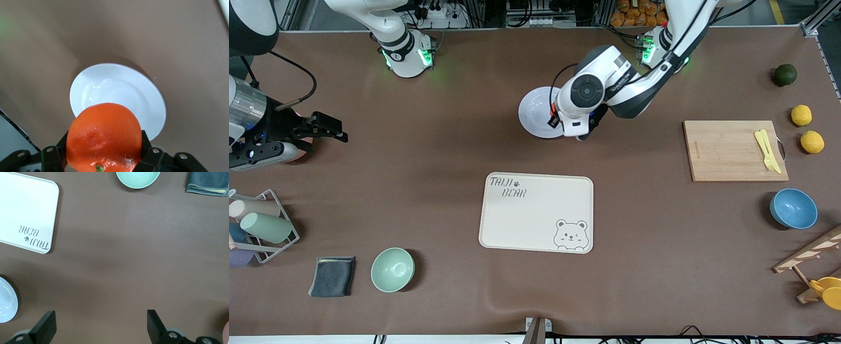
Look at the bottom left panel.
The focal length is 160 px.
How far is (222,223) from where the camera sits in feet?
1.592

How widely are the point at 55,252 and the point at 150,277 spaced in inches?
14.54

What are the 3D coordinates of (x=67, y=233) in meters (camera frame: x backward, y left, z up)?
(-0.569, 0.174, 0.090)

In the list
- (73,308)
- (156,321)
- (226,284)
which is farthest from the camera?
(73,308)

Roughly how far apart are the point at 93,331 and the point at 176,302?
0.352 metres

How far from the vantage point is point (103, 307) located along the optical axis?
60.8cm

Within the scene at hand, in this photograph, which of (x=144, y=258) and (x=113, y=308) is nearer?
(x=144, y=258)

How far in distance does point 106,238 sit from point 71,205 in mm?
172

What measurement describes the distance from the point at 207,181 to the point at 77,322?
0.679 m

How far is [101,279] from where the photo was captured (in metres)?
0.586

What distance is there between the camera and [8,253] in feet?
2.046

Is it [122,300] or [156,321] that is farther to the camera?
[122,300]

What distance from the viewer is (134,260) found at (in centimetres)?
55.3

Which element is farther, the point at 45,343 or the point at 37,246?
the point at 37,246

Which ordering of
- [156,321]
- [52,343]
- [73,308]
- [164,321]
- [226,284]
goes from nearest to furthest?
[156,321]
[226,284]
[164,321]
[73,308]
[52,343]

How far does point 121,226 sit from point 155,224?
4.38 inches

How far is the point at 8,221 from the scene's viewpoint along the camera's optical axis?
59.1cm

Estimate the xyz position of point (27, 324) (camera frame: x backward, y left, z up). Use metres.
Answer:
(-0.684, 0.389, -0.299)

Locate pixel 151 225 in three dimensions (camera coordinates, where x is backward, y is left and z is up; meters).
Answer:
(-0.519, -0.123, 0.109)

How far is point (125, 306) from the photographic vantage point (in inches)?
23.40

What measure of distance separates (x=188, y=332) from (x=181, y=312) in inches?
3.24

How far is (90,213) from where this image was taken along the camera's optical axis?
54.2 cm

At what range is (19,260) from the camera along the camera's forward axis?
623 millimetres
